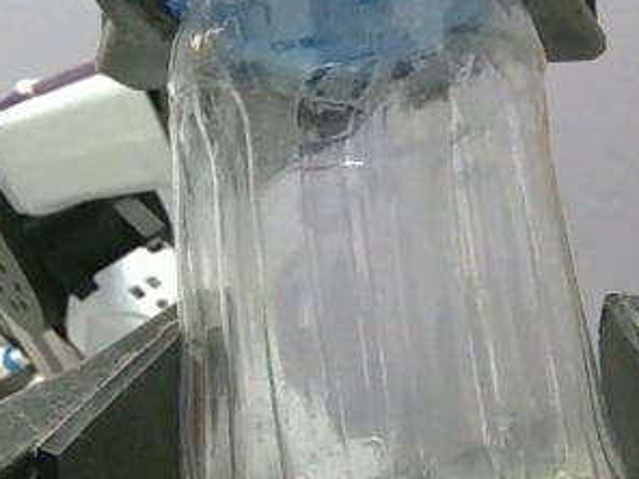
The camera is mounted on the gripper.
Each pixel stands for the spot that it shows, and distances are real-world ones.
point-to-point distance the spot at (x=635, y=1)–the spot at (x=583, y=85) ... 76 mm.
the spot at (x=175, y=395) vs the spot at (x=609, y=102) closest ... The spot at (x=175, y=395).
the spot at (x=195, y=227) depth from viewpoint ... 135 mm.
